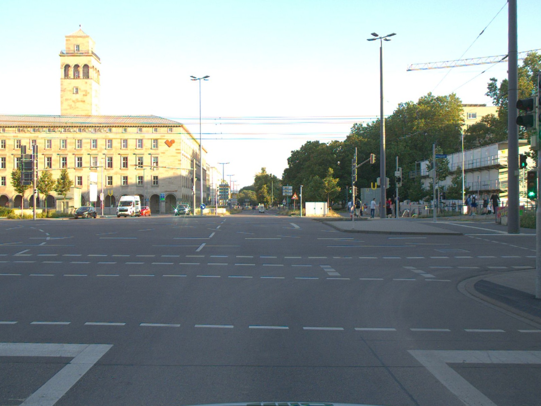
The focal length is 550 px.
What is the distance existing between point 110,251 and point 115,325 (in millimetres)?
10706

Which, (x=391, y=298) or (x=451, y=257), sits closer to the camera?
(x=391, y=298)

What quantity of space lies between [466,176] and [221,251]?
6668 centimetres

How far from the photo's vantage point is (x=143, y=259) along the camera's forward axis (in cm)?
1525

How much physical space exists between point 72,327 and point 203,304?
7.40 ft

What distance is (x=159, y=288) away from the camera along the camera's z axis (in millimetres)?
10117

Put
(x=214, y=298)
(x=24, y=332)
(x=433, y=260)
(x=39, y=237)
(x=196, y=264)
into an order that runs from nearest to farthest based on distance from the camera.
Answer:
1. (x=24, y=332)
2. (x=214, y=298)
3. (x=196, y=264)
4. (x=433, y=260)
5. (x=39, y=237)

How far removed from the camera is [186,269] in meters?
12.8

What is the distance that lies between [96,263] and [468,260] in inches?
409

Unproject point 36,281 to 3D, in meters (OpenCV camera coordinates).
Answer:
(-4.69, 1.50, 10.88)

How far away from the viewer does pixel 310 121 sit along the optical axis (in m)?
35.9

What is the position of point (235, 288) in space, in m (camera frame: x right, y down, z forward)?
(-0.67, 1.54, 10.30)

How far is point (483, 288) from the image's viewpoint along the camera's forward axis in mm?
10590

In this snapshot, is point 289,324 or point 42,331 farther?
point 289,324

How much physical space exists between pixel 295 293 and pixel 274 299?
0.77 m

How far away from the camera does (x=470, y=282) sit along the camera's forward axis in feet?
38.2

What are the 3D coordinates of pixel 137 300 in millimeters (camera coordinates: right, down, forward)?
(-2153, 1511, 8814)

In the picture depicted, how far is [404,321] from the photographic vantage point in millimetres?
7723

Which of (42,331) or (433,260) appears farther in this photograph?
(433,260)

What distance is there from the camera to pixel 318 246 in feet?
63.5

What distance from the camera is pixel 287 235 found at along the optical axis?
24393 mm

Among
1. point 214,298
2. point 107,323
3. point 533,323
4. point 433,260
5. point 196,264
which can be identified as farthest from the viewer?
point 433,260

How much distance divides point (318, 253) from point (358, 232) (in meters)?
8.44
